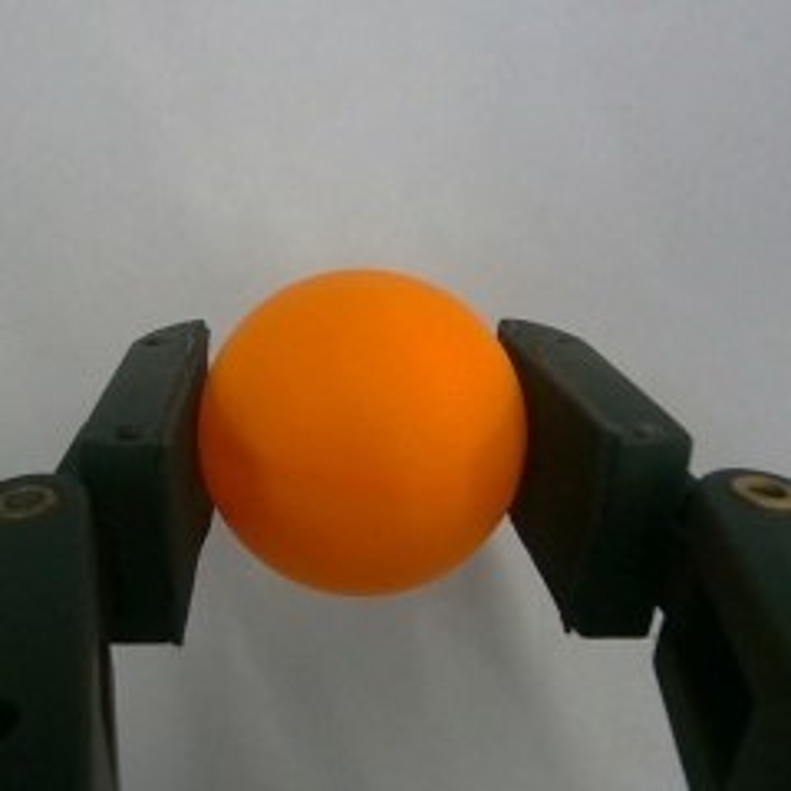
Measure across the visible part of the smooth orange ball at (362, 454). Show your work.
True size ≈ 4.3 cm
Endpoints: (362, 271), (362, 591)
Apparent size = 591 - 271 = 320 px
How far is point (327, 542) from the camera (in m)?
0.090
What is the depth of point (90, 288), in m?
0.147
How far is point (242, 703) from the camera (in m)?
0.139
